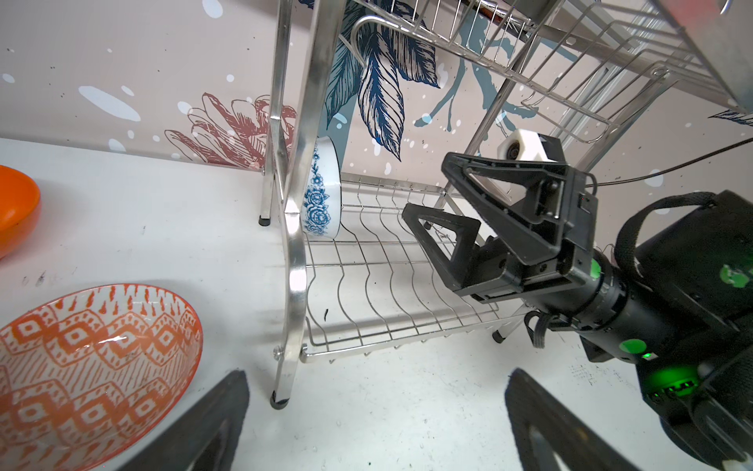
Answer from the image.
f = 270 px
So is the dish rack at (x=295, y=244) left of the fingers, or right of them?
left
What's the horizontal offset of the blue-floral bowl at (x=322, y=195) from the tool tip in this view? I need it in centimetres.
left by 5.2 centimeters
